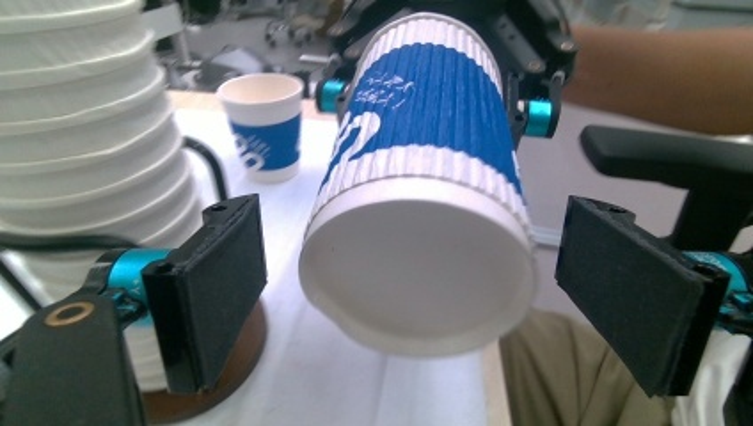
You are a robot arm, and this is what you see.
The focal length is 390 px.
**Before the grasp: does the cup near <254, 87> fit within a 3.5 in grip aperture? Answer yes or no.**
Yes.

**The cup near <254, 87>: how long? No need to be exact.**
11 cm.

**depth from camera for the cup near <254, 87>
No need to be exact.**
40 cm.

